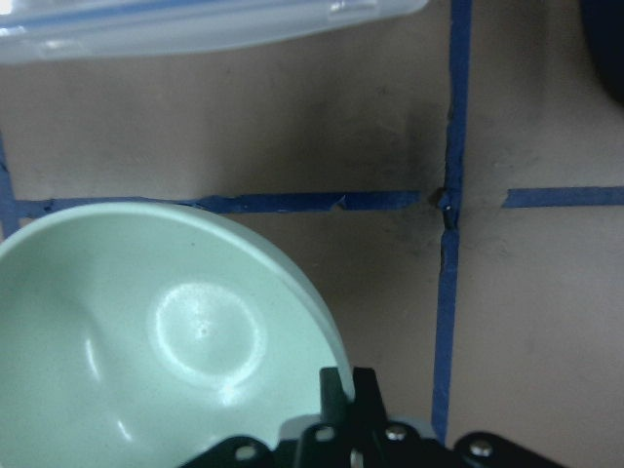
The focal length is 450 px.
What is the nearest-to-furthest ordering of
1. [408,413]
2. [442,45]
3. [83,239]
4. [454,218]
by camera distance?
[83,239] → [442,45] → [454,218] → [408,413]

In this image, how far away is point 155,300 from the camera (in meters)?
0.195

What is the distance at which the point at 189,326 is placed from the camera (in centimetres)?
19.9

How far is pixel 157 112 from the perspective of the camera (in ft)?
0.744

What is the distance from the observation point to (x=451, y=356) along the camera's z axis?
0.259 metres

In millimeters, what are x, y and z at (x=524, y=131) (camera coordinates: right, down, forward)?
(105, -51, 229)

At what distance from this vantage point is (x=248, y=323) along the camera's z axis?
0.643 ft

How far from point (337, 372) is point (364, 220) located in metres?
0.105

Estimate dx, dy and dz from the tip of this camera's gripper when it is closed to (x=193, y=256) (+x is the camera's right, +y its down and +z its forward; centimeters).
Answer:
(-6.0, -5.0, 2.0)

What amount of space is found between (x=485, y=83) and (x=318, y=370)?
0.524ft

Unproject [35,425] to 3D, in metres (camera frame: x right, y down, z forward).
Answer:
(-0.106, 0.073, 0.168)

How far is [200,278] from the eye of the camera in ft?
0.621

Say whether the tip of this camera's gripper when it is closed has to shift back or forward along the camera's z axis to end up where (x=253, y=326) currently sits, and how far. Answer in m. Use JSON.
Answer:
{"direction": "forward", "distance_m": 0.036}

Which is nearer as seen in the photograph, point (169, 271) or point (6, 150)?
point (169, 271)

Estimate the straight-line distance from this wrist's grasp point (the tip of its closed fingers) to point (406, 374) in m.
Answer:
0.112

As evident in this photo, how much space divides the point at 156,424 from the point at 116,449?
18 mm

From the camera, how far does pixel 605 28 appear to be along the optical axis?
8.05 inches

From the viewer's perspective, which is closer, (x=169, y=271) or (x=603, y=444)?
(x=169, y=271)

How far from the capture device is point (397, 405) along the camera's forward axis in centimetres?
26.6

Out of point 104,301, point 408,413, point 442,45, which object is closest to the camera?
point 104,301

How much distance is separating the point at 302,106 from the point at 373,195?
0.058 meters

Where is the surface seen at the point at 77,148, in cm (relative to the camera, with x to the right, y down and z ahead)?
(-12.4, -4.2, 23.1)

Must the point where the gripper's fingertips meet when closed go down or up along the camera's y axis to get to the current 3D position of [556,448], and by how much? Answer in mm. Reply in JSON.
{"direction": "down", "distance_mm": 73}

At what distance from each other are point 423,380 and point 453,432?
0.133ft

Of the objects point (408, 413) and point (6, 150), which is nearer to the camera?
point (6, 150)

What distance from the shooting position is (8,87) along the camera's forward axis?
22.4 cm

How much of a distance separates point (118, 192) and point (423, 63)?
0.169 m
